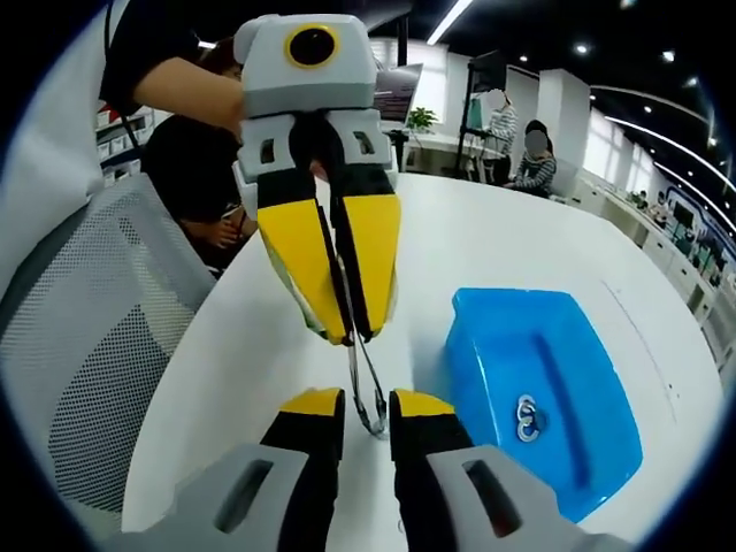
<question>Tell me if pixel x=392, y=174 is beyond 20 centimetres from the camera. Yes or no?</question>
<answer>no</answer>
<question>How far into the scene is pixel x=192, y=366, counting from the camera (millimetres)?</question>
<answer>148 millimetres</answer>
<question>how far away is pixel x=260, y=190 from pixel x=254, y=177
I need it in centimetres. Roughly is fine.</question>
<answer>1 centimetre</answer>
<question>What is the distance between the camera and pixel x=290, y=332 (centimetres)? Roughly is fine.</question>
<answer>19 centimetres</answer>
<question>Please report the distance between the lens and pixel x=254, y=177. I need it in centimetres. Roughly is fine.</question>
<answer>8 centimetres</answer>
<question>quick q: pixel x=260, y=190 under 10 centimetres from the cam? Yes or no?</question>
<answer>yes</answer>
